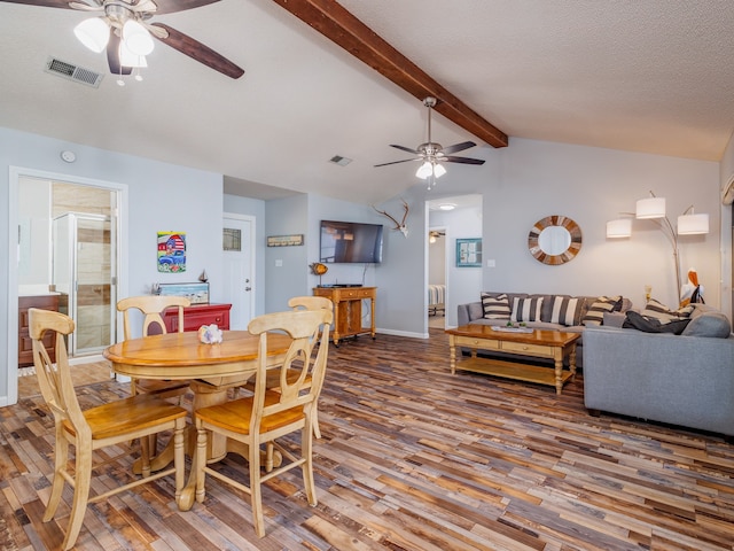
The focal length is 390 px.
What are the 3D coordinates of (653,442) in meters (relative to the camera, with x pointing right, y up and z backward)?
(2.00, -1.17, -2.75)

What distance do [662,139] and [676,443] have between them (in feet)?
10.3

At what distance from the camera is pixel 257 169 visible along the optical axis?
5.26 meters

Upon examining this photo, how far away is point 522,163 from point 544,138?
471 millimetres

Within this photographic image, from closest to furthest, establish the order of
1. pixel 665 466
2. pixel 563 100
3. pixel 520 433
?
pixel 665 466 → pixel 520 433 → pixel 563 100

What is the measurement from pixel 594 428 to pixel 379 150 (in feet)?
13.8

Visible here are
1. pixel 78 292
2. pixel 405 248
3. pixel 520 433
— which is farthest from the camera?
pixel 405 248

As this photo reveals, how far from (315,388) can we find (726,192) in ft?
14.1

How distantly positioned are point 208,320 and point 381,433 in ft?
8.95

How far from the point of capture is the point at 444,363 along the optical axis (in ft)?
16.4

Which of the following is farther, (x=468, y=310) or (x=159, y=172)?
(x=468, y=310)

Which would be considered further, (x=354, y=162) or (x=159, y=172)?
(x=354, y=162)

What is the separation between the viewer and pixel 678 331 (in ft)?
9.73

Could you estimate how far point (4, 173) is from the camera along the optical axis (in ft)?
11.3

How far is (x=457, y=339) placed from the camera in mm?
4383

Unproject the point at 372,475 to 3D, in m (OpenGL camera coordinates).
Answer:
(0.03, -1.16, -2.29)

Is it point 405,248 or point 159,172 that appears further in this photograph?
point 405,248

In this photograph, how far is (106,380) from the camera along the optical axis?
4.27m

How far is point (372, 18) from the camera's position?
282 centimetres

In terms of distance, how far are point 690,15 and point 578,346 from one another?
10.9 ft

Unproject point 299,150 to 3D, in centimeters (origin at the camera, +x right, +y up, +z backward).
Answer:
(-86, 160, -506)

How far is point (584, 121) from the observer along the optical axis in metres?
4.18

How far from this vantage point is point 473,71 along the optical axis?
134 inches
